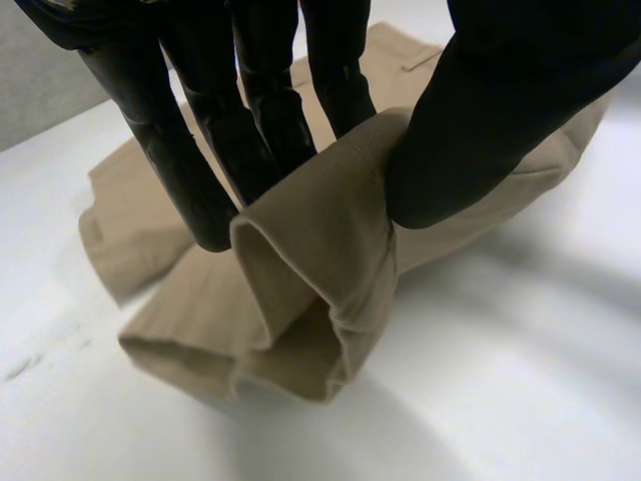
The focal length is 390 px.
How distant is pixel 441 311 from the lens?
0.249 meters

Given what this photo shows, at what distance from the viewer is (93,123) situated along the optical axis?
2.210ft

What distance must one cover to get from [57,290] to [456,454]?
1.132ft

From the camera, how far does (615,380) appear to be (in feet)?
0.674

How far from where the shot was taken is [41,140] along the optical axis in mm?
675

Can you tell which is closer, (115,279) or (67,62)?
(115,279)

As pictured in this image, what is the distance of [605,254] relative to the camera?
9.99 inches

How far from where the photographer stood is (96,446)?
23.9cm

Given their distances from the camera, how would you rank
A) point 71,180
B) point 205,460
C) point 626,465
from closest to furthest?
point 626,465 < point 205,460 < point 71,180

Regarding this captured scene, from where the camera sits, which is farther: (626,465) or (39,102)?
(39,102)

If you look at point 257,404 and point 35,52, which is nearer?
point 257,404

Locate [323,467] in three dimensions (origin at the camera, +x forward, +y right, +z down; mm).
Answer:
(206, 1, 118)

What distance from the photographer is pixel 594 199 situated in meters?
0.284

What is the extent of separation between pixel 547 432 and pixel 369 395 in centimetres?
9.1

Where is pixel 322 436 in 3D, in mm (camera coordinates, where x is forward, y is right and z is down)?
(216, 0, 106)

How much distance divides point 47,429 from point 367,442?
0.207 meters

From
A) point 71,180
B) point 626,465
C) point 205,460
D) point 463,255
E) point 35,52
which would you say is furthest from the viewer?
point 35,52

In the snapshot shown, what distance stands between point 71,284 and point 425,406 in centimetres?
31.5

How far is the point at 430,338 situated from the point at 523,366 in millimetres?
52

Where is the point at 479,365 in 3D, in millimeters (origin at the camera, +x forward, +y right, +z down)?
(223, 90, 69)

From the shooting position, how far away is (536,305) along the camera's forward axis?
0.240 m

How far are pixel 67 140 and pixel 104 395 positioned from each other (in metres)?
0.541

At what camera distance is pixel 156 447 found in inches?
9.11
